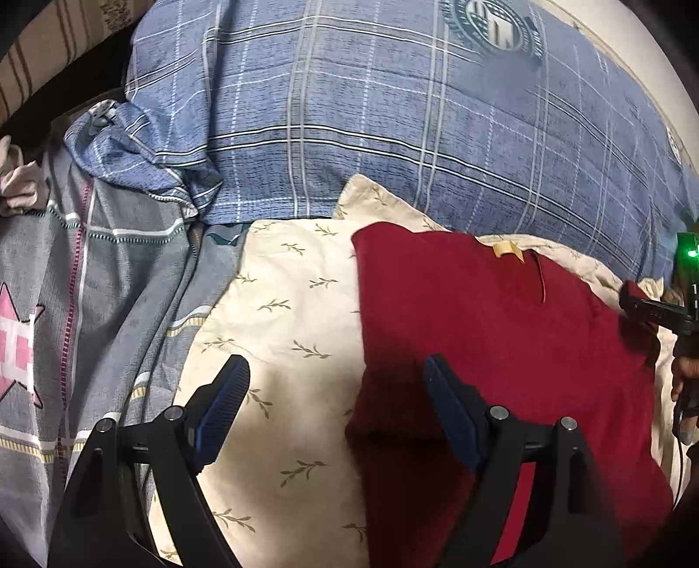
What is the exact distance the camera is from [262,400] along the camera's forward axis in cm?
14.3

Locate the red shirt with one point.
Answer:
(489, 349)

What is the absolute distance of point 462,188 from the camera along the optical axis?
0.891ft

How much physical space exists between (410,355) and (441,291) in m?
0.061

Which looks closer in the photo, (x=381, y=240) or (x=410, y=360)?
(x=410, y=360)

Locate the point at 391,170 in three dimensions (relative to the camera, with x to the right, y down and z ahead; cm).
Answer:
(5.9, -12.5, 27.0)

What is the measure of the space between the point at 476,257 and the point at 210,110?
0.344m

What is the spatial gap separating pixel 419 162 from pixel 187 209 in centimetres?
26.4

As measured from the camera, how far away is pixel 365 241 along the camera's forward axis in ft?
0.737

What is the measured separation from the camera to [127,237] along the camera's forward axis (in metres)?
0.201

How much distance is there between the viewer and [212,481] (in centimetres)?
10.6

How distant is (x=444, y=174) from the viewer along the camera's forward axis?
26.7 cm

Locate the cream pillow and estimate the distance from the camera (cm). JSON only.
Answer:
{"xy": [283, 314], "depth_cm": 18.9}

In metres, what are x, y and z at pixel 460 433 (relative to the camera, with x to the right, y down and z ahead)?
(0.040, 0.047, 0.071)

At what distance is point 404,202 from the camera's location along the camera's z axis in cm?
27.1

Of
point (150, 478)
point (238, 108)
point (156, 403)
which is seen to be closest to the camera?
point (150, 478)

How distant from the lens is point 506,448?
5.2 centimetres

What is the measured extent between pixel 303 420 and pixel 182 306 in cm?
14.2

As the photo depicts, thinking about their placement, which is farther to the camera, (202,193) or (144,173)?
(202,193)
